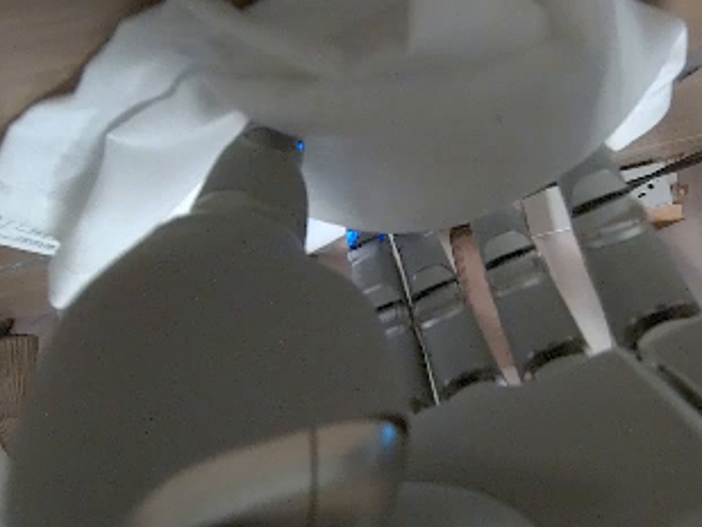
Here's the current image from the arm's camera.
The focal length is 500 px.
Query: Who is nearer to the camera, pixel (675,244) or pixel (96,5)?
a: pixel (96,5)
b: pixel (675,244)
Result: a
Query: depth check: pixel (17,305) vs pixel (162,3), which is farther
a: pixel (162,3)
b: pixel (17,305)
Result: b
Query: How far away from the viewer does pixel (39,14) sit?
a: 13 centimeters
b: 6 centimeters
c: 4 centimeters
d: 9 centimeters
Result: d
